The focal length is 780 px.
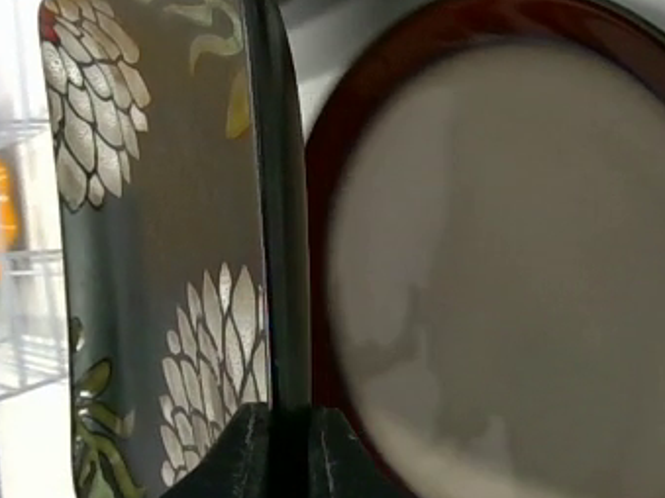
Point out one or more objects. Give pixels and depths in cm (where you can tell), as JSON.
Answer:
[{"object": "black white-flowered plate", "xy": [169, 234]}, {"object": "red-rimmed round plate", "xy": [552, 251], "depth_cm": 25.5}]

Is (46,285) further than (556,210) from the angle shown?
Yes

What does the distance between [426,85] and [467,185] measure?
40mm

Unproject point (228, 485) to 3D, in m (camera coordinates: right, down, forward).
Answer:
(-0.013, 0.030, 0.095)

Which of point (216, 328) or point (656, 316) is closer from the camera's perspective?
point (216, 328)

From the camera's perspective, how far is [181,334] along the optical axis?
18.4cm

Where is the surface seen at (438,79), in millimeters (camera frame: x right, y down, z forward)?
(37, -60, 282)

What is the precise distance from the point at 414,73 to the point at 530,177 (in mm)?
58

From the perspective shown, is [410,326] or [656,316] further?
[410,326]

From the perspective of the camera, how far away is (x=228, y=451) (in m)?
0.109

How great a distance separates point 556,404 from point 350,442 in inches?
6.36

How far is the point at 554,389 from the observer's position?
0.845 ft

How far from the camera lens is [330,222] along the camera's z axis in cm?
33.1

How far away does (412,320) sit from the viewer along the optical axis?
1.002ft

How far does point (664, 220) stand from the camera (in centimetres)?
22.6

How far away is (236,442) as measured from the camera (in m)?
0.114

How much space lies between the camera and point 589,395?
0.247m

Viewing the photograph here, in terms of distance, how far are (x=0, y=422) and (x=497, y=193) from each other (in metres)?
0.656
